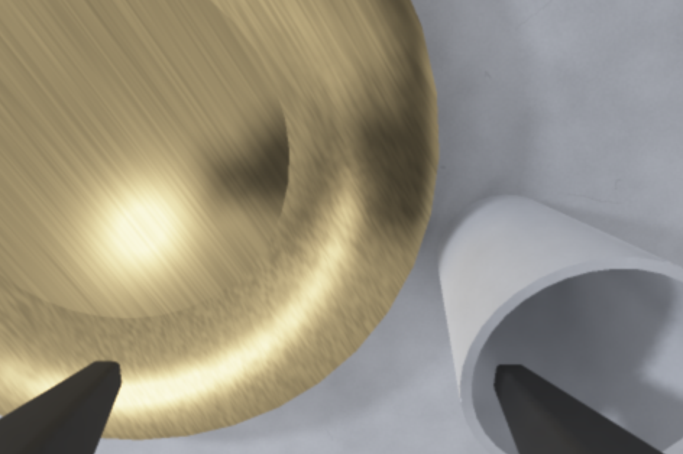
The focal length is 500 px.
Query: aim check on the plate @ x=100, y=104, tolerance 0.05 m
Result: no
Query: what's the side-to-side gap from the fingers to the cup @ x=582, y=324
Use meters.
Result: Roughly 0.097 m to the right for the cup @ x=582, y=324.
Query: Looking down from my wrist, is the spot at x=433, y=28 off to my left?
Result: no
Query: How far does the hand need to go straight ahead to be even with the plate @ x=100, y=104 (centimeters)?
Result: Approximately 6.5 cm.
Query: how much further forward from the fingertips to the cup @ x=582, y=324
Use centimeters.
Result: The cup @ x=582, y=324 is 3.8 cm ahead.
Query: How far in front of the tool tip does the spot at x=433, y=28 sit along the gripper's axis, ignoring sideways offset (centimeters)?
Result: 6.6 cm forward.
